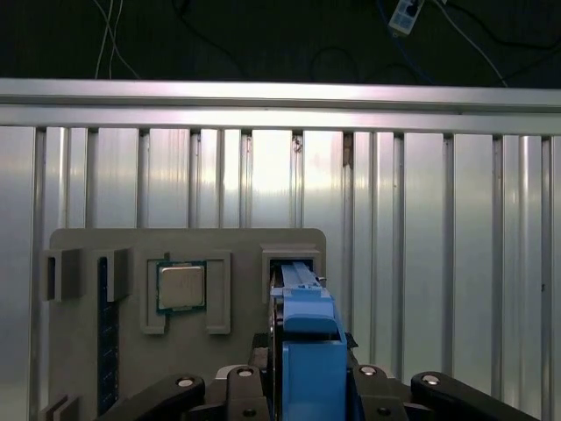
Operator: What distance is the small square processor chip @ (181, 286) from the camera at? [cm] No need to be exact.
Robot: 25 centimeters
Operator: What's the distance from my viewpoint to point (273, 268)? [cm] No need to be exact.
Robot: 24 centimeters
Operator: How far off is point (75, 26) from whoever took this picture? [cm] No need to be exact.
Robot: 111 centimeters
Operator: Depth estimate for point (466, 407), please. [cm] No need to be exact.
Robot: 10 centimeters
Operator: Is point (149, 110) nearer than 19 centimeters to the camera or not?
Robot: no
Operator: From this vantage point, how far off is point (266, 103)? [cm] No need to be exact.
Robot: 27 centimeters
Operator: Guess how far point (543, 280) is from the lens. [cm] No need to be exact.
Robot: 28 centimeters
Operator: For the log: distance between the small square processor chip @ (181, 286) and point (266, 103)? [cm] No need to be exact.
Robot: 15 centimeters
